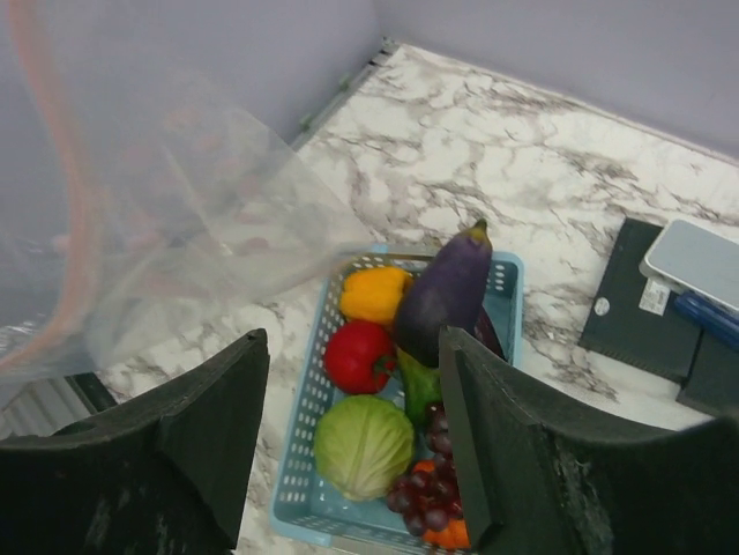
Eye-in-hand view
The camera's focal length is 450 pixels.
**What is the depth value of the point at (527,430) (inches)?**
2.7 inches.

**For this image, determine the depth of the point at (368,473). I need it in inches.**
16.1 inches.

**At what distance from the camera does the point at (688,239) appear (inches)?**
18.2 inches.

